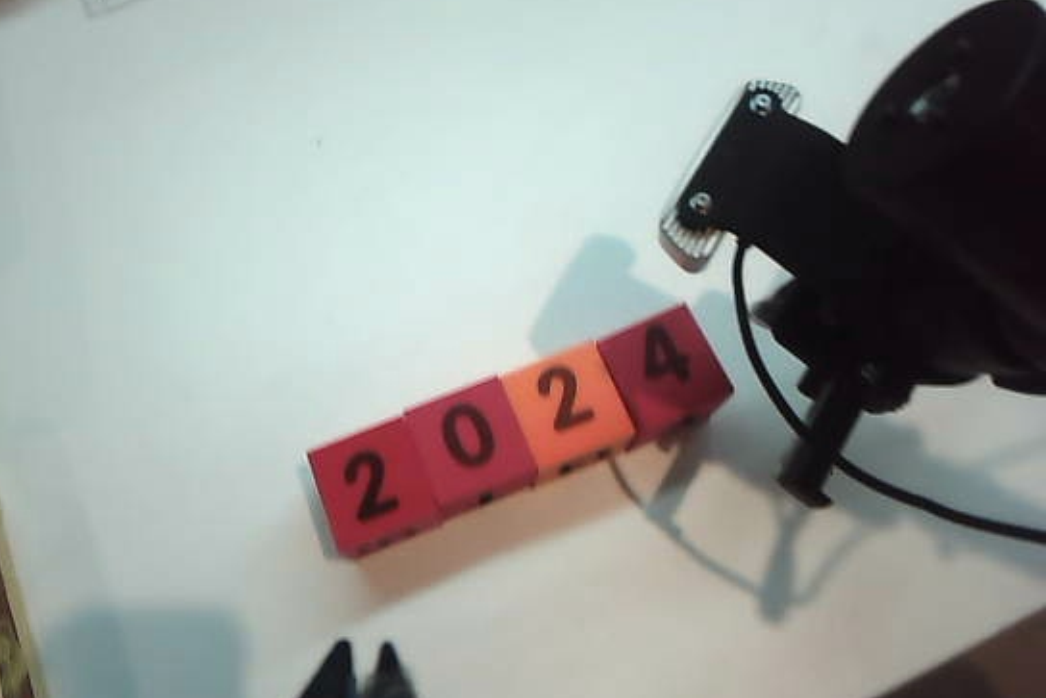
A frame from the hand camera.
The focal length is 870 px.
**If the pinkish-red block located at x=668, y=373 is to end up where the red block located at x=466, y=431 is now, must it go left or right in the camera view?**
Left.

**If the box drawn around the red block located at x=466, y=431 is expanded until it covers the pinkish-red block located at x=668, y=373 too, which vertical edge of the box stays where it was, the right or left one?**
Left.

